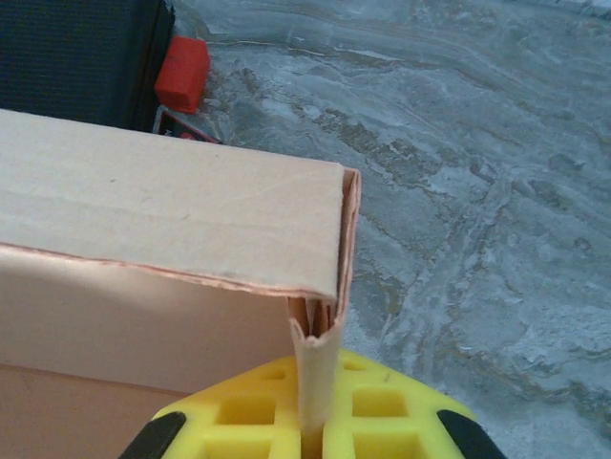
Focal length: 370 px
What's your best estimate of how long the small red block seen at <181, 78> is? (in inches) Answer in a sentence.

Along its longest axis, the small red block seen at <181, 78> measures 2.6 inches.

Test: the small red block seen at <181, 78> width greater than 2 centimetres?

Yep.

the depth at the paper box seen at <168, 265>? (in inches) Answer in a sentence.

The distance from the camera to the paper box seen at <168, 265> is 2.5 inches.

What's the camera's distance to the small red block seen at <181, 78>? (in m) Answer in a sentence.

In this image, the depth of the small red block seen at <181, 78> is roughly 0.320 metres.

